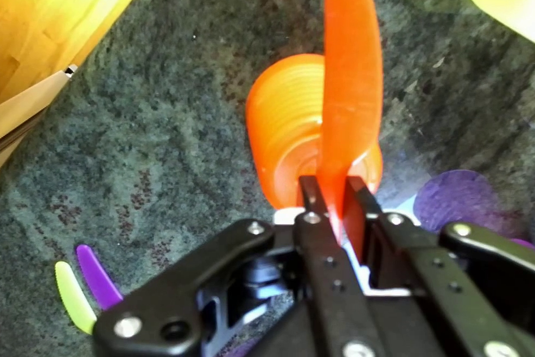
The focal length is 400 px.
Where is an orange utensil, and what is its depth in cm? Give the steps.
Pixel: (351, 114)
Edges: (323, 100), (382, 102)
Apparent span = √((382 − 323)² + (102 − 100)²) = 59 px
Physical span ≈ 2.2 cm
Depth = focal length × physical span ÷ apparent span = 400 × 2.2 ÷ 59 = 14.9 cm
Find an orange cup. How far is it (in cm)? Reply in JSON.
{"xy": [286, 94], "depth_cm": 20.4}
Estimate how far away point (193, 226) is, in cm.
30.0
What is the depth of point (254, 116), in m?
0.22
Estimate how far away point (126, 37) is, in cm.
23.7
